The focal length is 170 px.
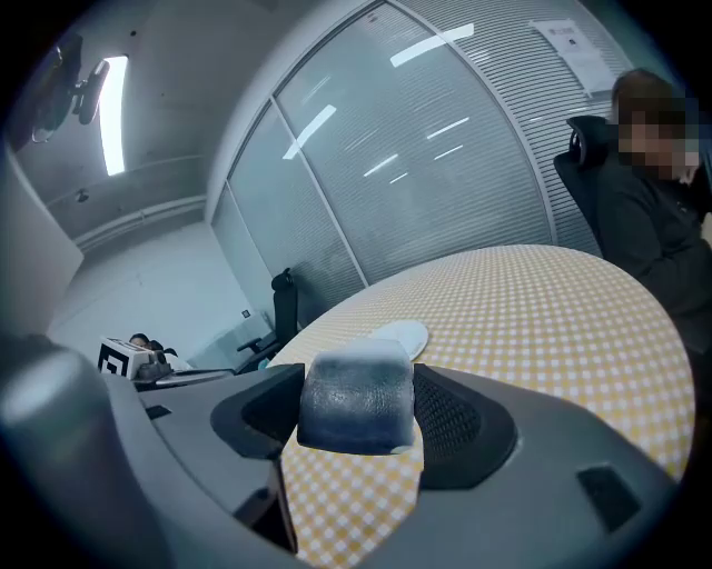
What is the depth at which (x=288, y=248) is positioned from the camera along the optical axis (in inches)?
53.57

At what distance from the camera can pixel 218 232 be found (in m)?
1.992

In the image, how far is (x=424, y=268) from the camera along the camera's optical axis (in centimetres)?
71.2

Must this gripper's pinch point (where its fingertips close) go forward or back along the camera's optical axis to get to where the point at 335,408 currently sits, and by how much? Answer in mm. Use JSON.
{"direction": "back", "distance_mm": 31}

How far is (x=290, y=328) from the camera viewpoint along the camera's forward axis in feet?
4.088

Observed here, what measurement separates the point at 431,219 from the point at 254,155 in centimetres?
154.8

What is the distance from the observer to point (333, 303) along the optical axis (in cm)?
137.7

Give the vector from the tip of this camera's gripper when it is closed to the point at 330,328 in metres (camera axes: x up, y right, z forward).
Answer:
(-0.110, -0.085, 0.477)

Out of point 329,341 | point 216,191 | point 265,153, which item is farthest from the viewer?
point 216,191

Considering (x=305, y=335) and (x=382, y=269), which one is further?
(x=382, y=269)

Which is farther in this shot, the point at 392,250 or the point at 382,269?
the point at 382,269

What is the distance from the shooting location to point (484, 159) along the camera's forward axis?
532mm

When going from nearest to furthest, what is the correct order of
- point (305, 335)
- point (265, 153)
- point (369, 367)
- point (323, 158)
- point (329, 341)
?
point (369, 367) → point (329, 341) → point (305, 335) → point (323, 158) → point (265, 153)

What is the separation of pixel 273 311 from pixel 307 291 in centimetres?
87.3

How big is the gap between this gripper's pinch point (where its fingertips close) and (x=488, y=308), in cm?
31.8

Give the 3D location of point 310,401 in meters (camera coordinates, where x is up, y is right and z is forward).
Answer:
(-0.064, -0.025, 0.077)

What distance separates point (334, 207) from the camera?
1.009 meters

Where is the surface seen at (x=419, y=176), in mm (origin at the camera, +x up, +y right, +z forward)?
(518, 306, 707)

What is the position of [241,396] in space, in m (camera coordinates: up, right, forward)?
(-0.048, -0.048, 0.055)

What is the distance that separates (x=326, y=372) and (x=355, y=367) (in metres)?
0.018

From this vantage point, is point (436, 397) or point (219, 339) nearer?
point (436, 397)

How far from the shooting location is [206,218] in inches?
79.26

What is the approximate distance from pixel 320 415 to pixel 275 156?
155.0cm

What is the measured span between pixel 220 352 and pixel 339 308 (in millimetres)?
1933

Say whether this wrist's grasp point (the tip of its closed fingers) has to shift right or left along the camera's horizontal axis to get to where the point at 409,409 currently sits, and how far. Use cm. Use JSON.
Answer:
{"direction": "right", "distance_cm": 3.5}

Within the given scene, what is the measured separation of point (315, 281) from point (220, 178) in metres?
1.741

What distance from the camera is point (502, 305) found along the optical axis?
0.263m
